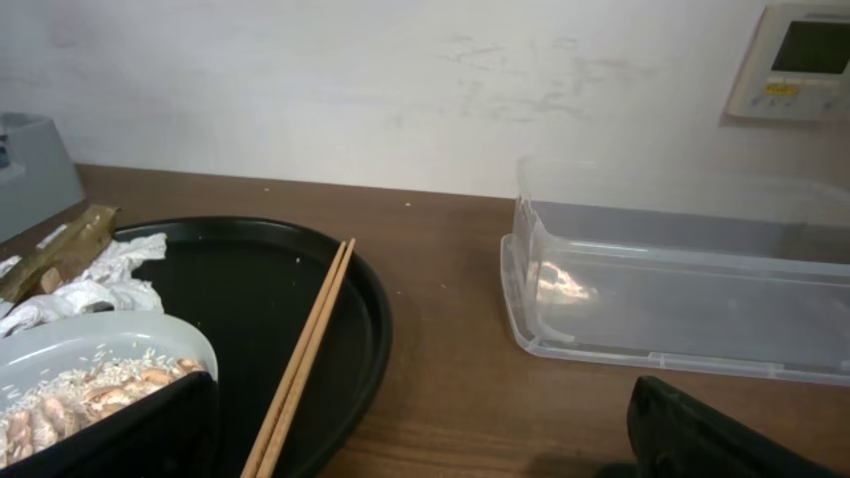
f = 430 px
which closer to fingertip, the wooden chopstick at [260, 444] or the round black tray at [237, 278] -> wooden chopstick
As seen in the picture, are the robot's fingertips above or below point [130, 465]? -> above
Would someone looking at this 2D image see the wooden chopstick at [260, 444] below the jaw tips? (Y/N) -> Y
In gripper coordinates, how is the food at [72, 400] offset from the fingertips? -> 0.223 metres left, then 0.137 metres down, then 0.131 metres forward
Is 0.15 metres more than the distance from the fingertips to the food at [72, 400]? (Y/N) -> N
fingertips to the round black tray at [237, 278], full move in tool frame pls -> 0.180 metres left, then 0.137 metres down, then 0.289 metres forward
